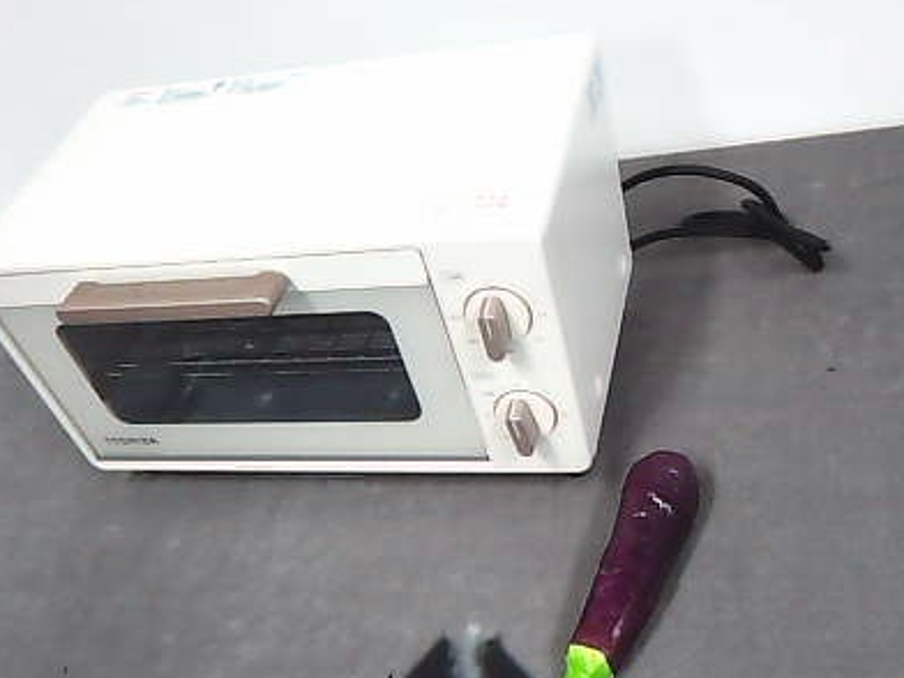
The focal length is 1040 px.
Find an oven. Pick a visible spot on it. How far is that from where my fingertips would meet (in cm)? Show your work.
Where the fingertips would meet: pixel (474, 660), depth ≈ 13.4 cm
Oven: pixel (319, 257), depth ≈ 54.7 cm
Forward = object depth - fingertip depth = 54.7 - 13.4 = 41.3 cm
Right of the fingertips ≈ -8.2 cm
Down from the fingertips ≈ -13.3 cm
Distance = sqrt(forward^2 + right^2 + down^2) = sqrt(41.3^2 + (-8.2)^2 + (-13.3)^2) = 44.2 cm
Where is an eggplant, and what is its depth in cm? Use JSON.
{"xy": [633, 570], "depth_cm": 56.5}
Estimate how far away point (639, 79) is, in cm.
85.4
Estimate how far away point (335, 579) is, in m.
0.651
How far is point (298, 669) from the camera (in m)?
0.610
